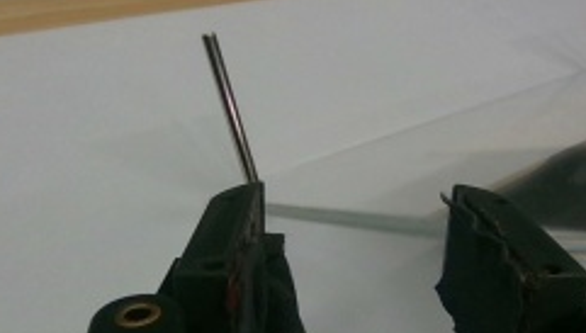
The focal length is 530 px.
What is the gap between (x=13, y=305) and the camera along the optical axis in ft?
0.57

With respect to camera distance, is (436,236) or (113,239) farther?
(436,236)

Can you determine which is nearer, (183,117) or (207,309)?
(207,309)

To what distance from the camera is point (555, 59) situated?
39.1 centimetres

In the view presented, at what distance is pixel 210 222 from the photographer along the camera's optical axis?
9.1 centimetres

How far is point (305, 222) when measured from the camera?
225mm

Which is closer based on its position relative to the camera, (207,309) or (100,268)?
(207,309)

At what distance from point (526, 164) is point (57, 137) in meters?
0.24

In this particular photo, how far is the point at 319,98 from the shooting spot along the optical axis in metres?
0.30

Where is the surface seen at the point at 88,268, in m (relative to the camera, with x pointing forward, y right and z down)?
(0.191, -0.074, 0.037)

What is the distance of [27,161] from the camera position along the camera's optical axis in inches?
8.98

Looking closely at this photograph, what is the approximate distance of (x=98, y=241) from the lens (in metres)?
0.20

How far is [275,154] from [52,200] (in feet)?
0.33

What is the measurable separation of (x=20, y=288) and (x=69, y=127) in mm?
91

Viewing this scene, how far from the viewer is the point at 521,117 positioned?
32.1 cm

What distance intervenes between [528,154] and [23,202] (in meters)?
0.25

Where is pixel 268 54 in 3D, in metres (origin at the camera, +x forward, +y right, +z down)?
(0.328, -0.015, -0.068)

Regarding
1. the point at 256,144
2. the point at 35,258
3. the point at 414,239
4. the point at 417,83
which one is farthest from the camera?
the point at 417,83

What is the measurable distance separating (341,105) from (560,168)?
0.12 metres

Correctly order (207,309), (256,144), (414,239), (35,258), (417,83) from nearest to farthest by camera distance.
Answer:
(207,309) → (35,258) → (414,239) → (256,144) → (417,83)

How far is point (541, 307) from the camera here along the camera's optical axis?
7.0cm

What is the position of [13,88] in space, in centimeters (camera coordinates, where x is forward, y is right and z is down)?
(26.5, -13.7, -3.8)

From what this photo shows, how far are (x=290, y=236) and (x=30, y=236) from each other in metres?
0.10
